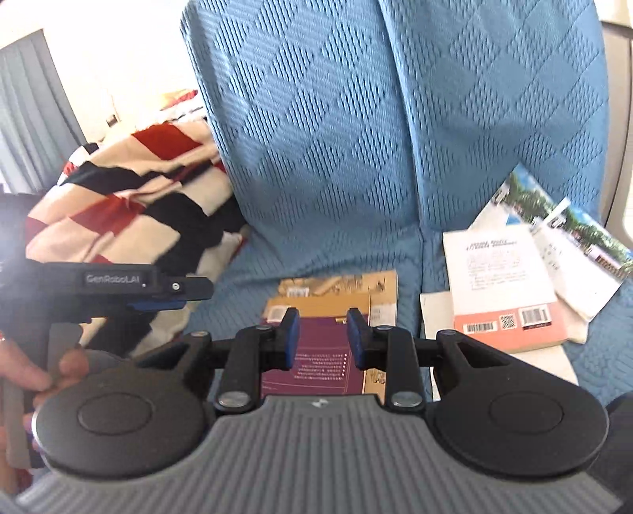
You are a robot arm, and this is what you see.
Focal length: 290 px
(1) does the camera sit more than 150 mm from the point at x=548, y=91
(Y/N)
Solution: Y
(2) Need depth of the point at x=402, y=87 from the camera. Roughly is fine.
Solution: Approx. 35 cm
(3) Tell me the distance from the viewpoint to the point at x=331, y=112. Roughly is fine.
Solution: Approx. 42 cm
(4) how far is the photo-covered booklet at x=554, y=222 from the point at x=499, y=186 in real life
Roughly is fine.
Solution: Approx. 12 cm
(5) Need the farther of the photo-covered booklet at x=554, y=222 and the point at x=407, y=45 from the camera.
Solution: The photo-covered booklet at x=554, y=222
